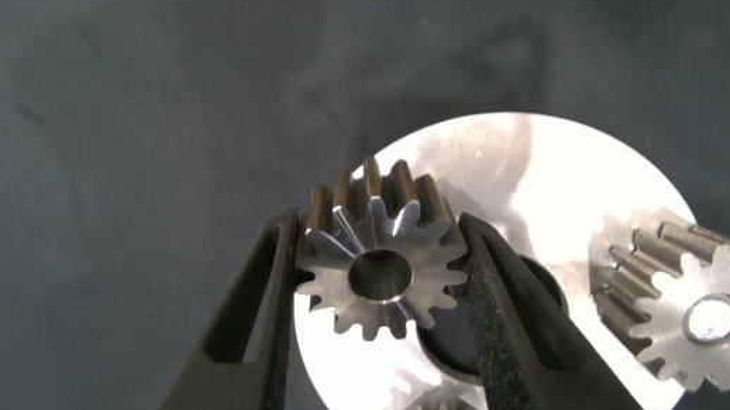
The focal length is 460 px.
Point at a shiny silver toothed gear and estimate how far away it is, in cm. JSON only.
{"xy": [691, 266], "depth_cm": 11.5}
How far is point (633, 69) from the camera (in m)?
0.138
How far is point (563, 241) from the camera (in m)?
0.147
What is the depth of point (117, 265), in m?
0.178
